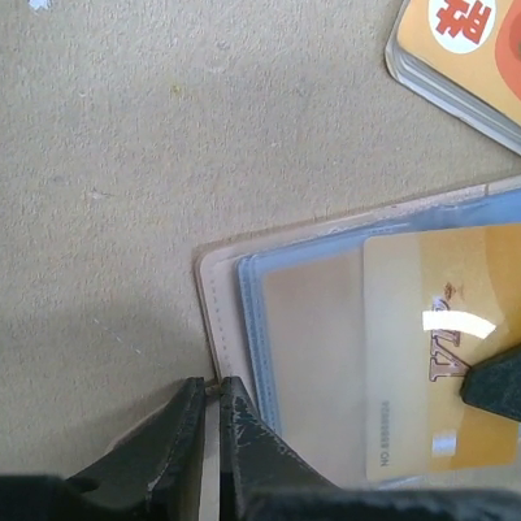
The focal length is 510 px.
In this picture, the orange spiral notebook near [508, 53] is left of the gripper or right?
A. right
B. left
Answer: A
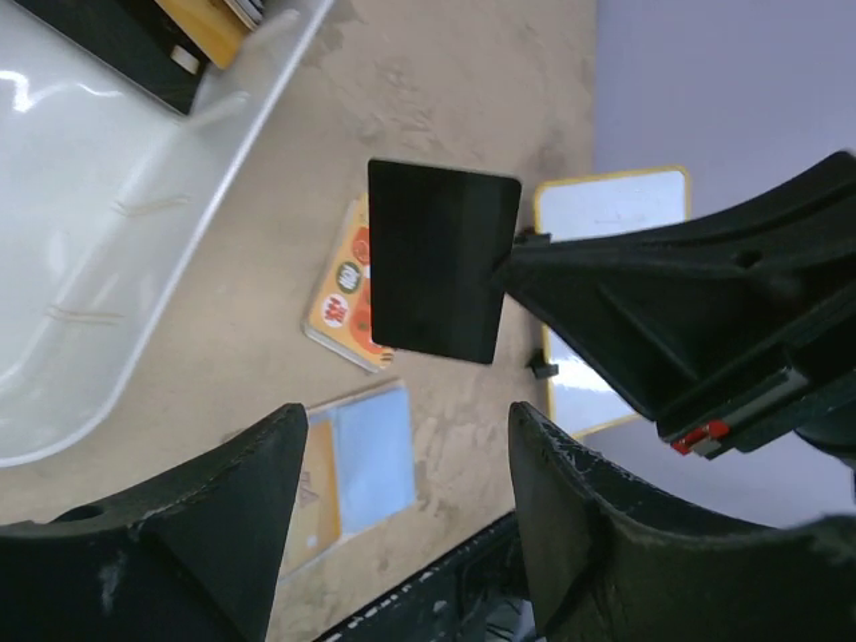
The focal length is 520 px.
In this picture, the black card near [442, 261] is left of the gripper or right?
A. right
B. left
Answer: A
